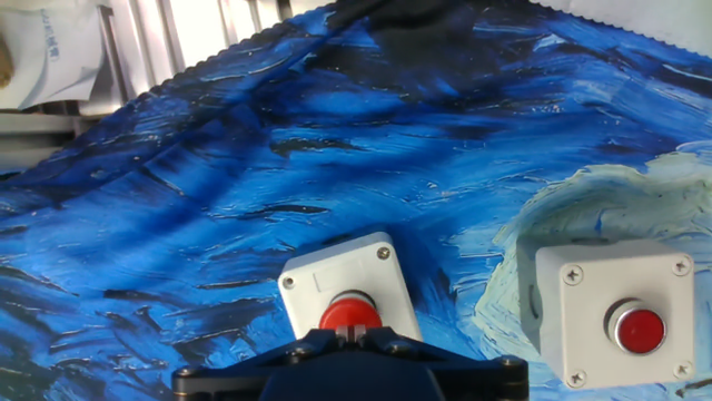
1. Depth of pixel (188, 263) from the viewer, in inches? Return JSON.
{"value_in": 14.3}
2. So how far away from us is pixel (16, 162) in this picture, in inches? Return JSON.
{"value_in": 10.5}
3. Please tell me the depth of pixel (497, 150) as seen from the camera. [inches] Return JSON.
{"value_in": 13.8}
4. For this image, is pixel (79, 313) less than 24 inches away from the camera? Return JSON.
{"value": true}
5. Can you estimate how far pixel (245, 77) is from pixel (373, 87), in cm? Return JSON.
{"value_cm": 8.7}
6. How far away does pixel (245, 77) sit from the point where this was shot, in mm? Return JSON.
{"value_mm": 311}
